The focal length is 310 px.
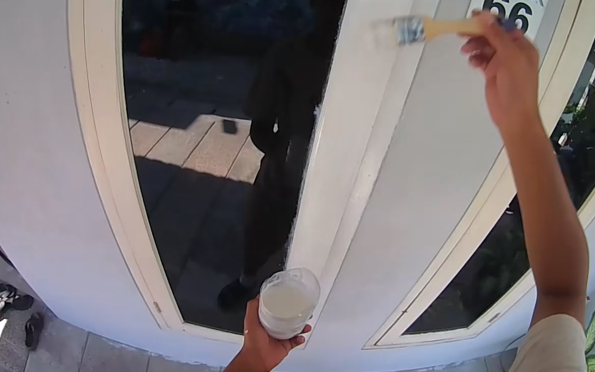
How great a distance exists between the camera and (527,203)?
0.994 feet

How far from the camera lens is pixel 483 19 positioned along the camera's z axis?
0.25m

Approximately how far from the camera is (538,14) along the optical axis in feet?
1.13

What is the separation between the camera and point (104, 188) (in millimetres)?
610

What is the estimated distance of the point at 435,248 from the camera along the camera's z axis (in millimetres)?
723

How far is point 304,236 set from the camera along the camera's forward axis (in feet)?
2.13

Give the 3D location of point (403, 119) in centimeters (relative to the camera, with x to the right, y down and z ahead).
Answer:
(17.7, -11.1, 49.4)

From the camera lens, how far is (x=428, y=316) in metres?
1.84

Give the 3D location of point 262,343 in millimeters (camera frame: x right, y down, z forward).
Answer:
(-62, 256, 461)

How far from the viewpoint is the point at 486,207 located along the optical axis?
63.9 cm

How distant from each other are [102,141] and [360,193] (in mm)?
528

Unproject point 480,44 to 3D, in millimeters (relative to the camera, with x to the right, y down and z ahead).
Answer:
(211, -162, 290)

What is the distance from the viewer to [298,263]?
2.309ft
